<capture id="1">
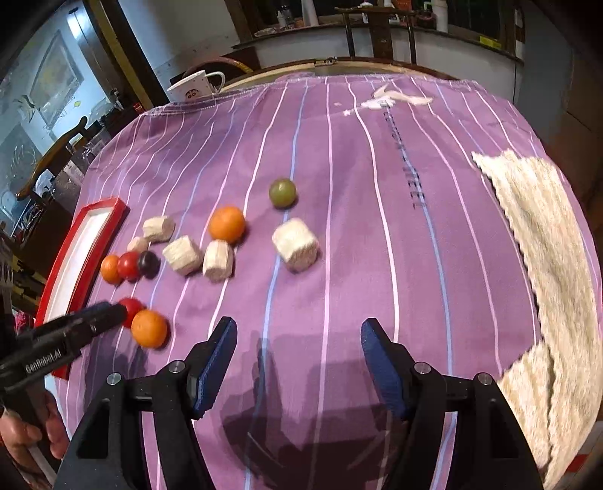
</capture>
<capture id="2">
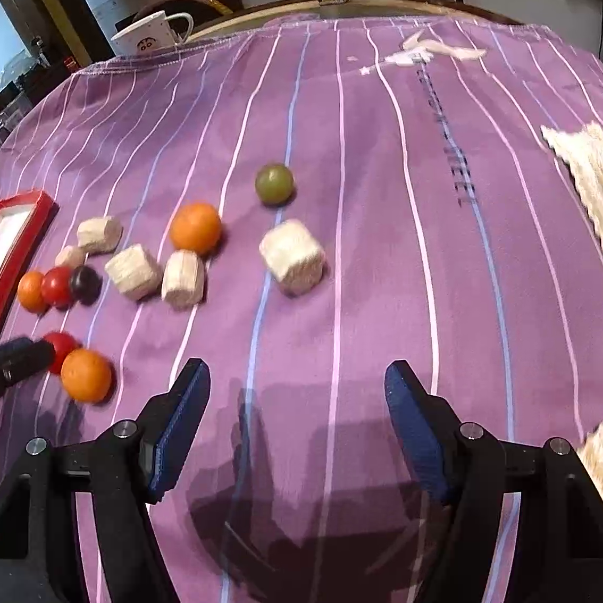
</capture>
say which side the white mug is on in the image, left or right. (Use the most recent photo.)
left
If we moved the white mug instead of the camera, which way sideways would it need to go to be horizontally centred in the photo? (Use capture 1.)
right
